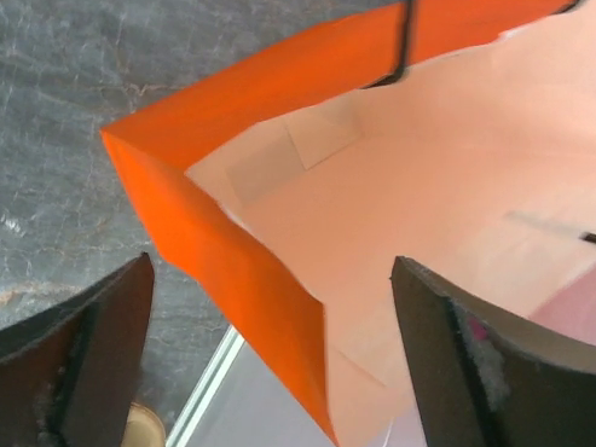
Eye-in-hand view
Operator: Relative to the camera, is the surface at column 76, row 23 farther off than the surface at column 97, row 446? Write 1 for yes and 0 for no.
Robot: 1
Operator: How much is the distance from the surface at column 97, row 446 to the surface at column 93, row 277? Use a full sentence.
Robot: The actual distance between the surface at column 97, row 446 and the surface at column 93, row 277 is close to 0.287 meters.
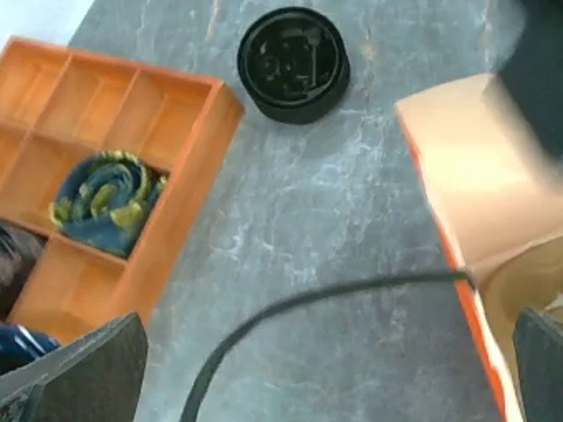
Operator: Relative to the camera, is the surface at column 237, row 4 farther off than the surface at column 182, row 197? Write 1 for yes and 0 for no.
Robot: 1
Operator: How much is the distance from the surface at column 237, row 4 to the surface at column 353, row 90? Use a full sentence.
Robot: The actual distance between the surface at column 237, row 4 and the surface at column 353, row 90 is close to 0.170 meters.
